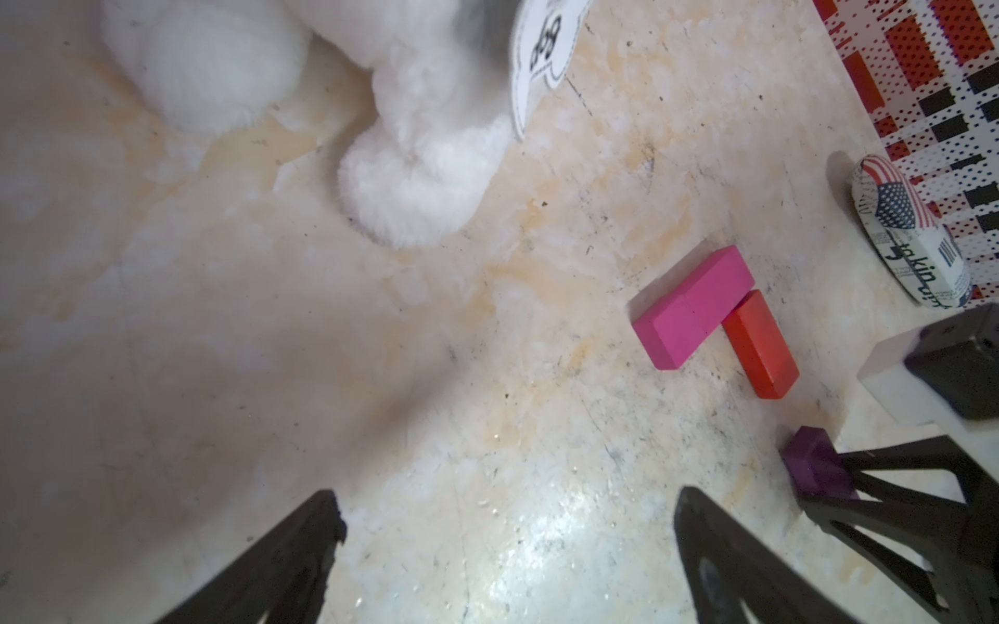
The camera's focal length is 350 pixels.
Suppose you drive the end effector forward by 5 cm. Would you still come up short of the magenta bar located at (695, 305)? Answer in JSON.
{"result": true}
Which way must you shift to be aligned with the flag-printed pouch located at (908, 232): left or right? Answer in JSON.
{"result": "right"}
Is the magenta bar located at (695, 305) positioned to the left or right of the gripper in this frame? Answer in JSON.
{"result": "right"}
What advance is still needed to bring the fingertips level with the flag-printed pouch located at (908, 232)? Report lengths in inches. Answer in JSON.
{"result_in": 9}
